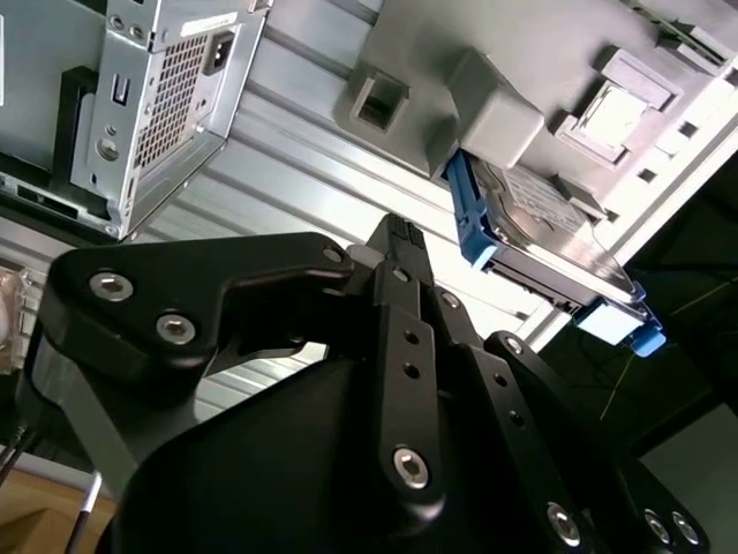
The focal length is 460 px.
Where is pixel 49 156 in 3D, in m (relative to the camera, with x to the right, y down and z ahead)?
(-0.143, -0.053, 0.202)

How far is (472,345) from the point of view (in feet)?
0.35

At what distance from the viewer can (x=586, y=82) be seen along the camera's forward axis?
307 millimetres

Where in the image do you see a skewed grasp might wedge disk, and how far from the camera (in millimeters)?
(542, 247), 226 millimeters

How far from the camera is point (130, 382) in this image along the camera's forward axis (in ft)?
0.23

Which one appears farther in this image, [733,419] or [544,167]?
[733,419]

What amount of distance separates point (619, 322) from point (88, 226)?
265mm

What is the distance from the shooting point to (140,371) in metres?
0.07

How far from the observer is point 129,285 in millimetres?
75

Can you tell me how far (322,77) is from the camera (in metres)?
0.33

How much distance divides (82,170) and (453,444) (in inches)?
7.46

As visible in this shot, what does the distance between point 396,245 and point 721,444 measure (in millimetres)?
1864

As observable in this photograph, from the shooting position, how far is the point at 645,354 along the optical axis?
0.23m

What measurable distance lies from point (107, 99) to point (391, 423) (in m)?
0.17

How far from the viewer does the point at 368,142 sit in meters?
0.35

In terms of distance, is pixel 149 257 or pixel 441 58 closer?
pixel 149 257

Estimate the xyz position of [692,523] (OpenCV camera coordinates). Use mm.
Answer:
(61, 47, 85)

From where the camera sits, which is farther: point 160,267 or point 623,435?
point 623,435
